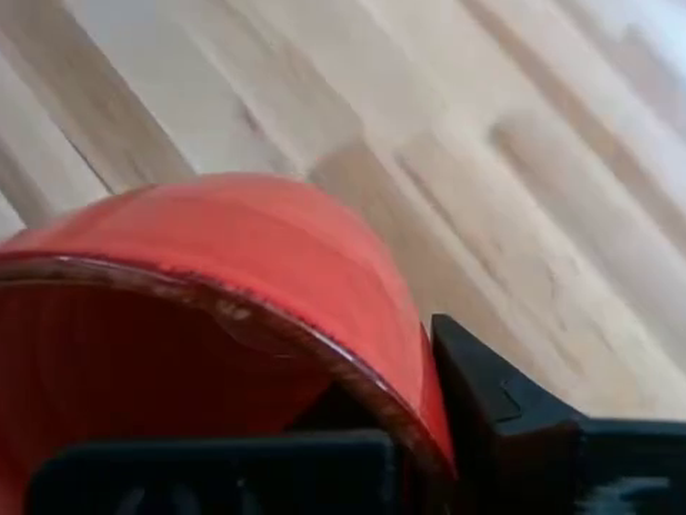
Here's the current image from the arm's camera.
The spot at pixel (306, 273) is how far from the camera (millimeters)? 72 millimeters
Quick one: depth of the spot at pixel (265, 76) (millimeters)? 262 millimeters
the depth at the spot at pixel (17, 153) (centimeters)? 26.0 centimeters
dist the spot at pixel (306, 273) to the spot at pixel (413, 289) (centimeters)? 17.8 centimeters
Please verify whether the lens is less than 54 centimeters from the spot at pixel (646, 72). yes
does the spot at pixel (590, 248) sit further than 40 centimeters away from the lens no
